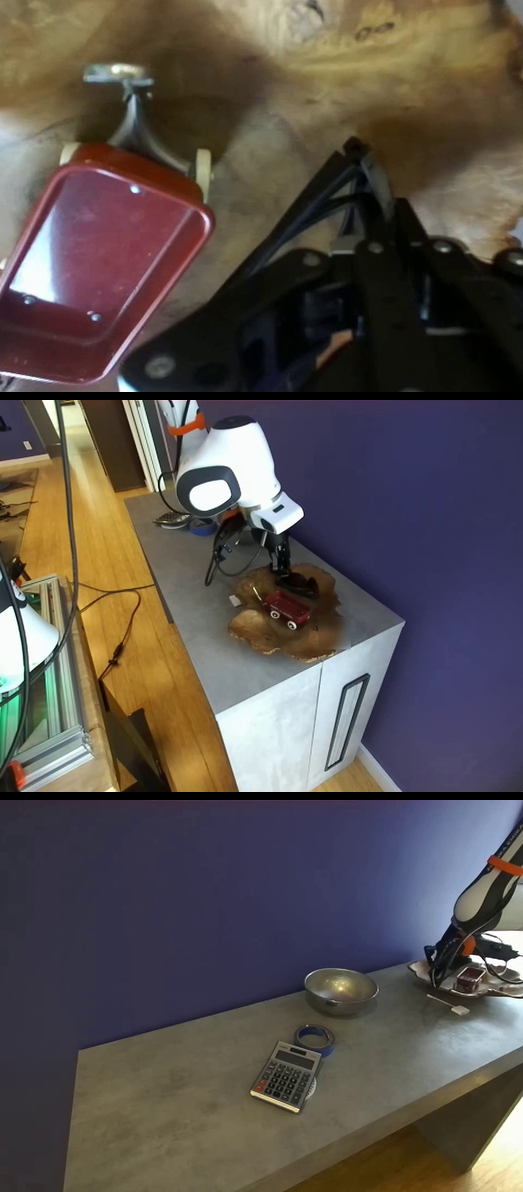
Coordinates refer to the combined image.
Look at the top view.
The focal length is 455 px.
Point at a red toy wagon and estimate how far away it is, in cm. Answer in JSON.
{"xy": [99, 259], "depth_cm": 15.7}
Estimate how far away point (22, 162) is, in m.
0.173
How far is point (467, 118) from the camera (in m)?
0.148
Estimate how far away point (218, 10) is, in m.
0.131
